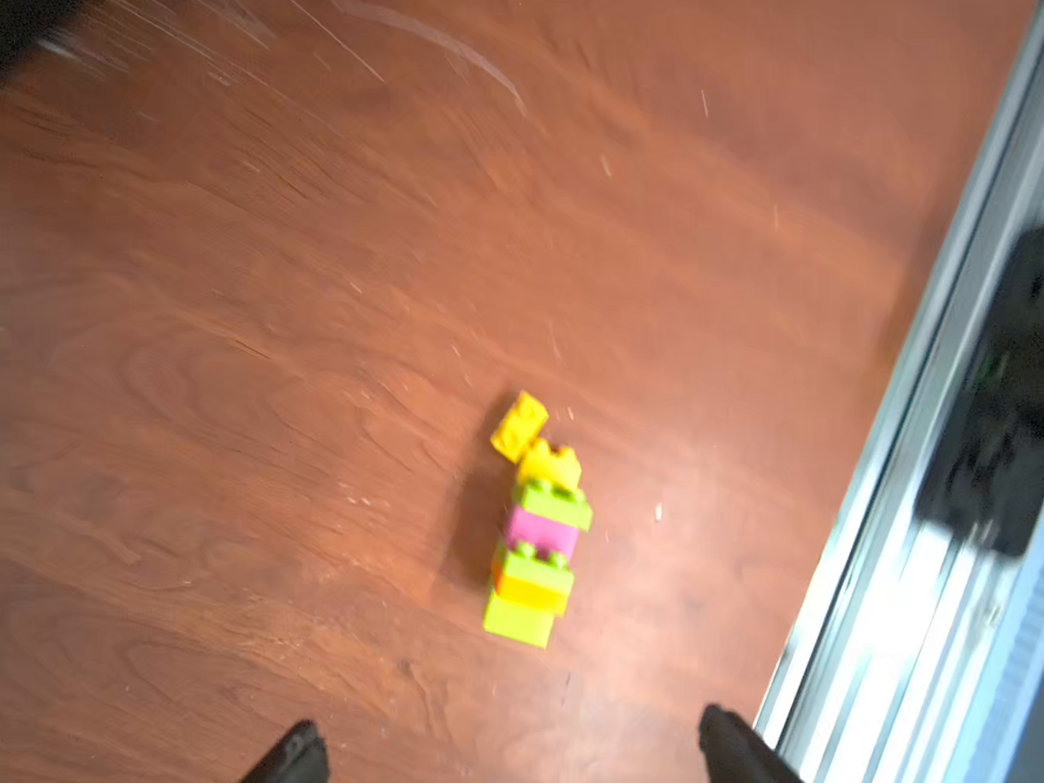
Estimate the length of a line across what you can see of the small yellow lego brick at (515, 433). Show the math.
Physical size ≈ 3.5 cm
Edges: (502, 454), (537, 401)
Size in pixels = sqrt((537 - 502)^2 + (454 - 401)^2) = 64 px
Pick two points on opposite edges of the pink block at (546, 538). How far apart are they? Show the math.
Physical size ≈ 3.7 cm
Edges: (506, 524), (574, 549)
Size in pixels = sqrt((574 - 506)^2 + (549 - 524)^2) = 72 px
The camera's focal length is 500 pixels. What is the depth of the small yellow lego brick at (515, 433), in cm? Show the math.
Depth = focal length * physical size / size in pixels = 500 * 3.5 / 64 = 27.3 cm
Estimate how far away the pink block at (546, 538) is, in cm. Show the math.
Depth = focal length * physical size / size in pixels = 500 * 3.7 / 72 = 25.7 cm
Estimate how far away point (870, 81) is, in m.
0.333
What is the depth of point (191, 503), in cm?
28.3
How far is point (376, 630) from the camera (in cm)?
29.1
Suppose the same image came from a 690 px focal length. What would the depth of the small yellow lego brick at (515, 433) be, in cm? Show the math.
Depth = focal length * physical size / size in pixels = 690 * 3.5 / 64 = 37.7 cm
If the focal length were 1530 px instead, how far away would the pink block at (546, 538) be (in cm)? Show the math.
Depth = focal length * physical size / size in pixels = 1530 * 3.7 / 72 = 78.6 cm
